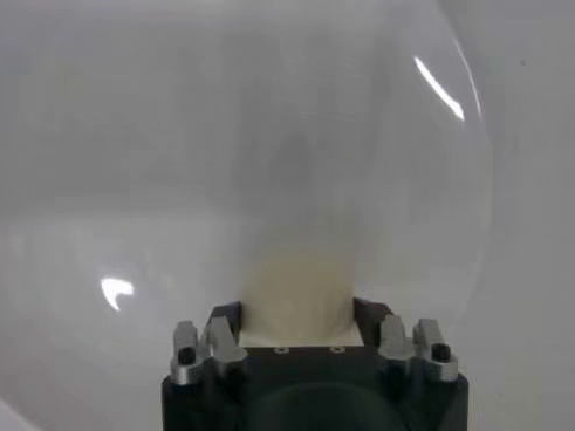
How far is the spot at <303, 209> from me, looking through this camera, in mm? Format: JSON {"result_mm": 239}
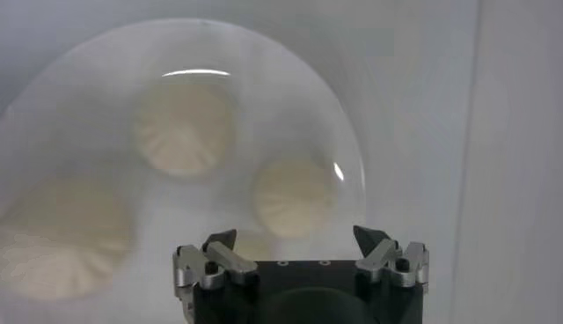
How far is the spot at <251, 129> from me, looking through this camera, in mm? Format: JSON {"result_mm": 278}
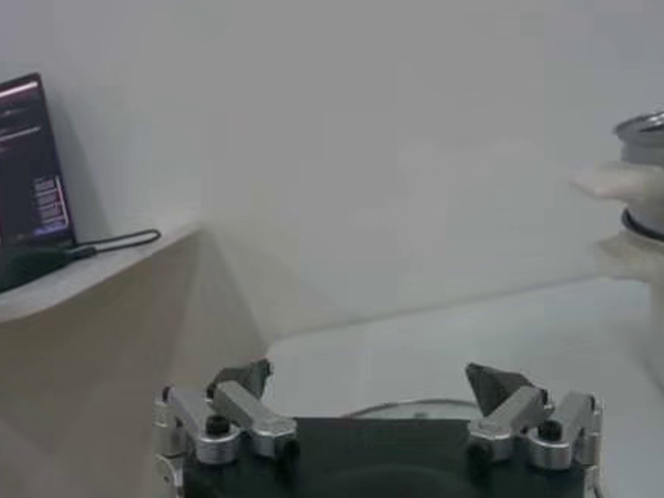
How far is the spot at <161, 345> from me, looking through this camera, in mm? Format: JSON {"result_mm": 816}
